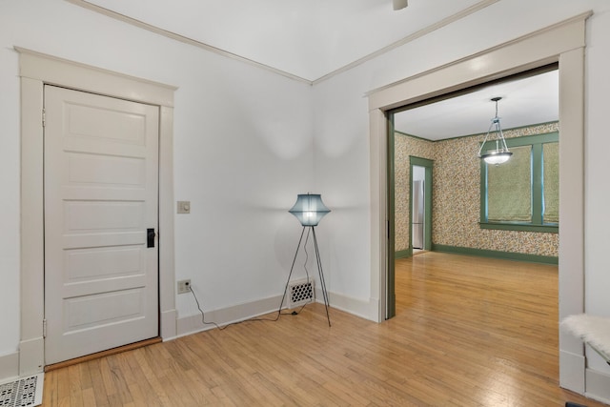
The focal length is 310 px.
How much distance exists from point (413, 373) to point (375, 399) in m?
0.44

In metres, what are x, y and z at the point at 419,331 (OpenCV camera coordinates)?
(1.06, 1.17, 2.88)

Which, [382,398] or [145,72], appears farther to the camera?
[145,72]

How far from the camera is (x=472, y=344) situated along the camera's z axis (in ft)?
8.57

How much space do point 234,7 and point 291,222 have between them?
2143 mm

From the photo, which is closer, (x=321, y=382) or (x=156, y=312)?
(x=321, y=382)

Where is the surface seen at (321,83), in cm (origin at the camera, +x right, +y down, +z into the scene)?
(20, -142, 372)

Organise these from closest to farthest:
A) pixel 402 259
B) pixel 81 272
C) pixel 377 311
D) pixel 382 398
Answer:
pixel 382 398, pixel 81 272, pixel 377 311, pixel 402 259

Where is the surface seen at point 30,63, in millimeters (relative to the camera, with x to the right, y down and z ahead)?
(-1890, -963, 2158)

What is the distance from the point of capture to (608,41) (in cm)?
185

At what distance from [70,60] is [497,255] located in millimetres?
7467

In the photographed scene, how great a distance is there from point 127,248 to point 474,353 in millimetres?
2895

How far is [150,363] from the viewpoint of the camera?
2326mm

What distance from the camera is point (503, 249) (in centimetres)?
648

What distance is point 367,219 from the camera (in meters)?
3.24

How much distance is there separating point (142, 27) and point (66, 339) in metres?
2.52

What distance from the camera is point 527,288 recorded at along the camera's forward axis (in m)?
4.25

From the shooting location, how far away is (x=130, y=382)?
81.9 inches

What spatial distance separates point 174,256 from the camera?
2766mm

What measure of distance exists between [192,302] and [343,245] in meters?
1.64

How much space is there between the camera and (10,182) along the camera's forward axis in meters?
2.10

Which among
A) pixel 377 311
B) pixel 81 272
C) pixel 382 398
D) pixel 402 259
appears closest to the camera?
pixel 382 398
